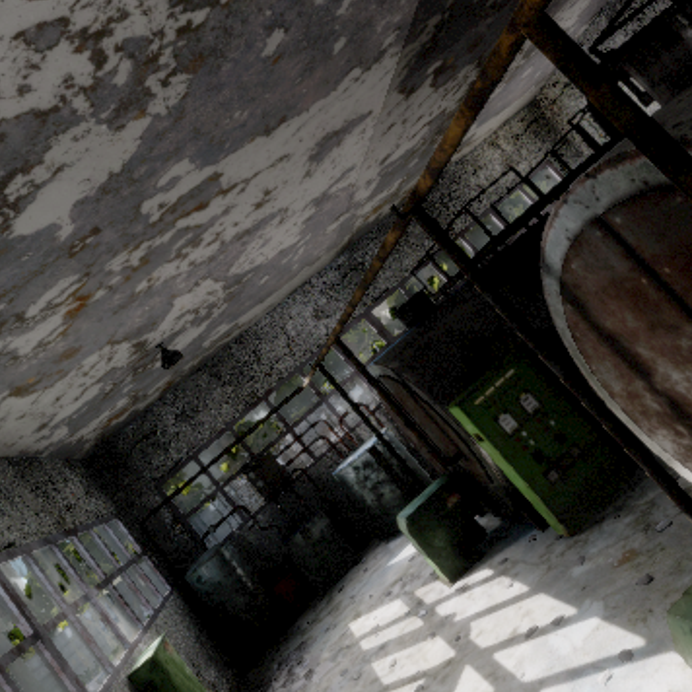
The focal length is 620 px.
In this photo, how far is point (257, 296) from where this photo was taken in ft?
51.5

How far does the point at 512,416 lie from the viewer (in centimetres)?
950

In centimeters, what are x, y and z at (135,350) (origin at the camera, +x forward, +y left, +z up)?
(1187, 419, -8)

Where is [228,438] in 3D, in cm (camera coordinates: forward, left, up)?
(5165, 1011, -769)

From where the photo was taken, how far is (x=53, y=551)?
10.6 meters

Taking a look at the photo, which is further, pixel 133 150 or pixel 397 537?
pixel 397 537

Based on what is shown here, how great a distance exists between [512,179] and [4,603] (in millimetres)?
18185

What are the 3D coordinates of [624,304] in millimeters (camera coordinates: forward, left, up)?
(4692, -1972, 309)

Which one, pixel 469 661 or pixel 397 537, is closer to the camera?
pixel 469 661

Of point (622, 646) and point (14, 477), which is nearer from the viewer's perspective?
point (622, 646)

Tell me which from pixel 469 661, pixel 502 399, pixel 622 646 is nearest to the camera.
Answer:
pixel 622 646

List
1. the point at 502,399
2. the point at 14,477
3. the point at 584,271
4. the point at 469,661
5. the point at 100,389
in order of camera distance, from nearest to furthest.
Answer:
the point at 584,271 → the point at 469,661 → the point at 502,399 → the point at 14,477 → the point at 100,389

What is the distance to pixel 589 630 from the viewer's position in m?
7.12

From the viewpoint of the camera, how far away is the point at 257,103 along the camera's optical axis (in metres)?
7.25

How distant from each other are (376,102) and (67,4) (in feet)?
22.3

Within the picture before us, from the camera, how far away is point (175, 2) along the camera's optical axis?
4.83 meters

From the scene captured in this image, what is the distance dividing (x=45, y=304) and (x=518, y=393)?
22.2ft

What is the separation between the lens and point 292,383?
5480 centimetres

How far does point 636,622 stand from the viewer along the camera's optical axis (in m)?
6.69

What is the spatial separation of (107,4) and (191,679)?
33.8 feet

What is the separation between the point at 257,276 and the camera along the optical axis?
14.1m

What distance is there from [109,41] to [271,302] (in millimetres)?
12979

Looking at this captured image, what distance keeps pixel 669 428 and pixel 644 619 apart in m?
2.48
